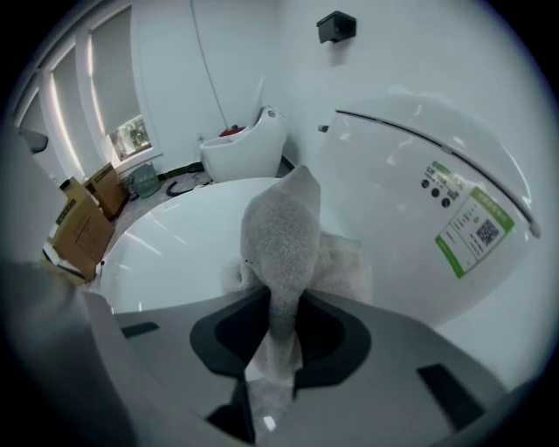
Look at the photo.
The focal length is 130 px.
Point column 376, row 154 is how far from the camera in cm? Format: JSON
Answer:
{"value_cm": 16.2}
does point column 227, row 172 sit closer to the lens than point column 219, row 129 does
Format: JSON
Answer:
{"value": true}
Which is the more distant of point column 355, row 137 and point column 275, row 162? Format: JSON
Answer:
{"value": "point column 275, row 162"}
Order point column 272, row 145 and point column 190, row 176 by distance to the camera: which is closest? Format: JSON
Answer:
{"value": "point column 272, row 145"}
how far is it point column 355, row 137 to point column 219, row 129
Use cm. Format: JSON
Answer:
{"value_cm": 161.4}
Can you estimate how far point column 275, row 162 is from point column 190, row 176 in cm? Format: JSON
Answer:
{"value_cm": 111.4}
Could you tell me how far apart point column 227, row 172 and point column 272, row 145 really are in cm? Format: JSON
Answer:
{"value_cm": 37.6}
